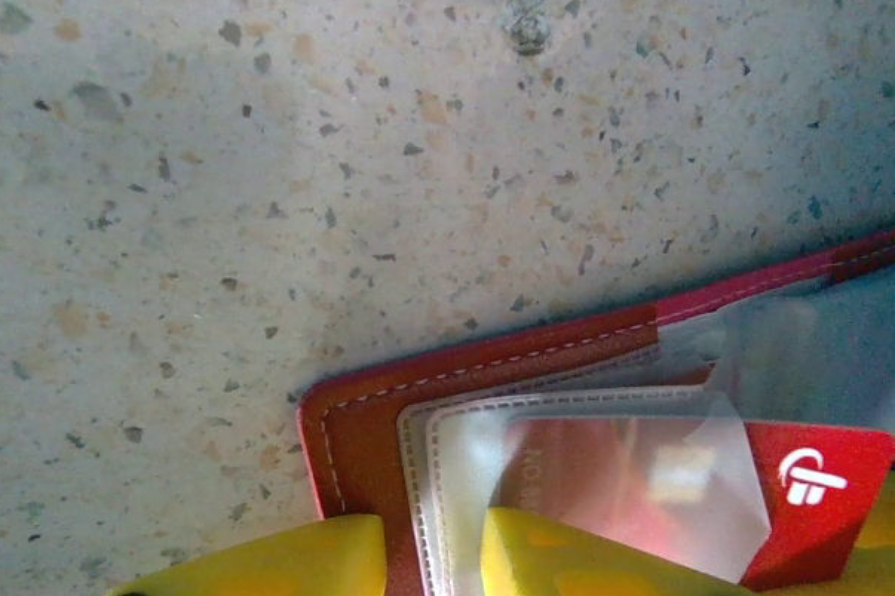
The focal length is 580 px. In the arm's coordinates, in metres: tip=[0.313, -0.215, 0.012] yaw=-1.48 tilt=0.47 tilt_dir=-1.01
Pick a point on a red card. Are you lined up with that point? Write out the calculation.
Red card: at (824, 473)
Going straight down, the gripper lands at: (427, 535)
Error right in the picture ≈ 0.065 m
Error up in the picture ≈ 0.007 m
Picture right, in the arm's axes = (cos(yaw), sin(yaw)) = (cos(-1.48), sin(-1.48)) = (0.091, -0.996)
Picture up, in the arm's axes = (-sin(yaw), cos(yaw)) = (0.996, 0.091)
Move = error right · picture right + error up · picture up = 0.065 · (0.091, -0.996) + 0.007 · (0.996, 0.091) = (0.013, -0.064) m
Goal = tip + move = (0.313, -0.215) + (0.013, -0.064) = (0.326, -0.279) m
Distance to move = √(0.013² + (-0.064)²) = 0.065 m
Lined up (within 0.02 m)? 0.065 ≥ 0.02, so no
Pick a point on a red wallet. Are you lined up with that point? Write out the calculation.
Red wallet: at (349, 414)
Going straight down, the gripper lands at: (427, 535)
Error right in the picture ≈ -0.012 m
Error up in the picture ≈ 0.023 m
Picture right, in the arm's axes = (cos(yaw), sin(yaw)) = (cos(-1.48), sin(-1.48)) = (0.091, -0.996)
Picture up, in the arm's axes = (-sin(yaw), cos(yaw)) = (0.996, 0.091)
Move = error right · picture right + error up · picture up = -0.012 · (0.091, -0.996) + 0.023 · (0.996, 0.091) = (0.022, 0.014) m
Goal = tip + move = (0.313, -0.215) + (0.022, 0.014) = (0.335, -0.201) m
Distance to move = √(0.022² + 0.014²) = 0.026 m
Lined up (within 0.02 m)? 0.026 ≥ 0.02, so no
